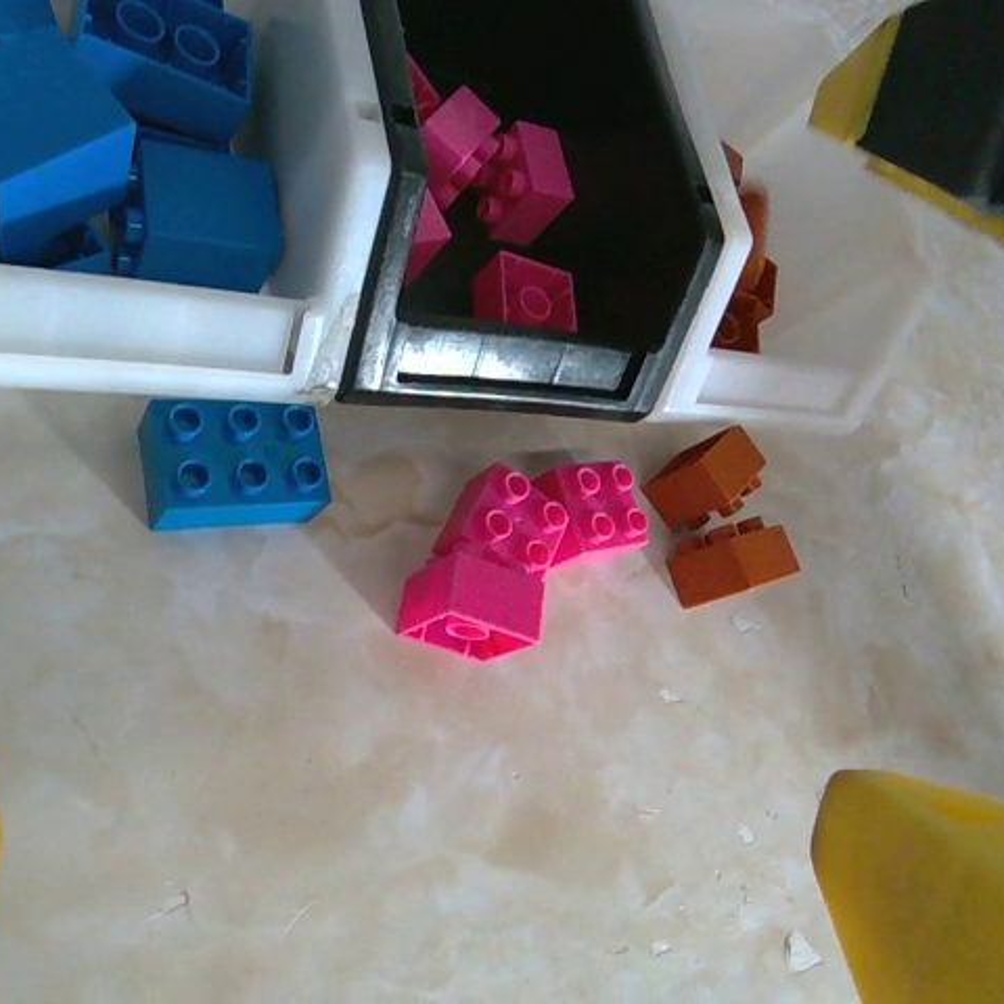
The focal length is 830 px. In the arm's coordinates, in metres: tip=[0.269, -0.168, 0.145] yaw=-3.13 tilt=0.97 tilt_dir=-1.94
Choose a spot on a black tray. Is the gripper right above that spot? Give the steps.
Black tray: at (496, 371)
Going straight down, the gripper lands at: (145, 838)
Gap right in the picture ≈ 0.081 m
Gap up in the picture ≈ 0.136 m
Picture right, in the arm's axes = (cos(yaw), sin(yaw)) = (cos(-3.13), sin(-3.13)) = (-1.000, -0.012)
Picture up, in the arm's axes = (-sin(yaw), cos(yaw)) = (0.012, -1.000)
Move = gap right × picture right + gap up × picture up = 0.081 × (-1.000, -0.012) + 0.136 × (0.012, -1.000) = (-0.079, -0.137) m
Goal = tip + move = (0.269, -0.168) + (-0.079, -0.137) = (0.190, -0.305) m
Length of the move = √((-0.079)² + (-0.137)²) = 0.158 m
Lined up (within 0.02 m)? 0.158 ≥ 0.02, so no
